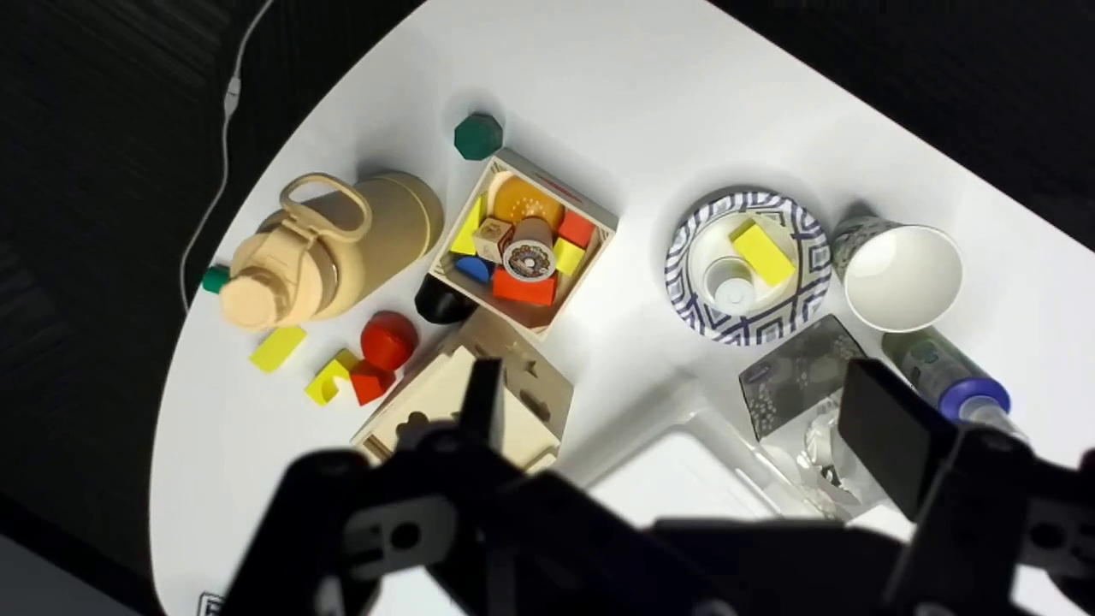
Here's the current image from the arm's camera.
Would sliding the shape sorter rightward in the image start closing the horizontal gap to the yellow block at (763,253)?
yes
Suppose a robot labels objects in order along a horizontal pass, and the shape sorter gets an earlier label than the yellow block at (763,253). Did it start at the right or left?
left
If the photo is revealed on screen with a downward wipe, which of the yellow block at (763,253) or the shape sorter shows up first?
the yellow block
